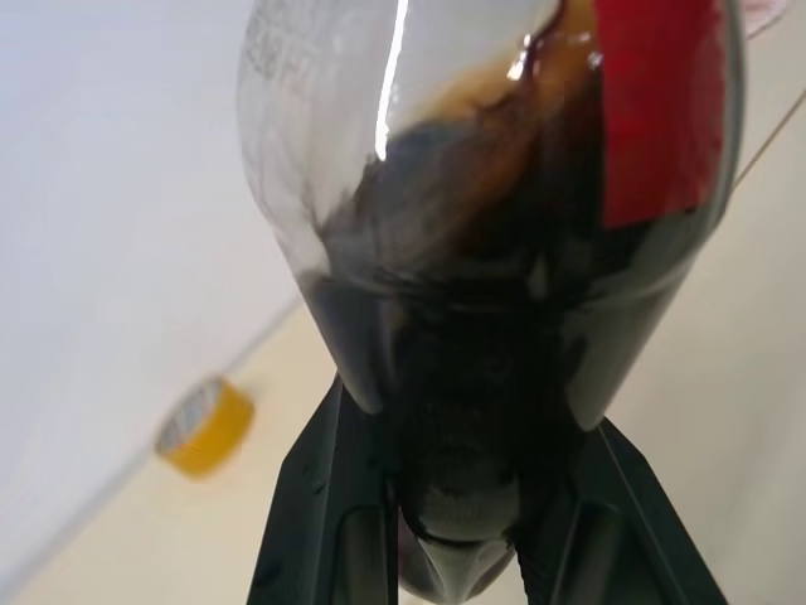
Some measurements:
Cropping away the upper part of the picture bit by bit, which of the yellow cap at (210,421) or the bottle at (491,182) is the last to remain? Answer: the yellow cap
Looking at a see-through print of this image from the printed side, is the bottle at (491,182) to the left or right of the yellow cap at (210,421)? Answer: right
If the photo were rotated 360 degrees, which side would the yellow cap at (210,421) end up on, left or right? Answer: left
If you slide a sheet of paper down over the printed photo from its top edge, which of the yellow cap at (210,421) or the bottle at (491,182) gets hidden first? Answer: the bottle
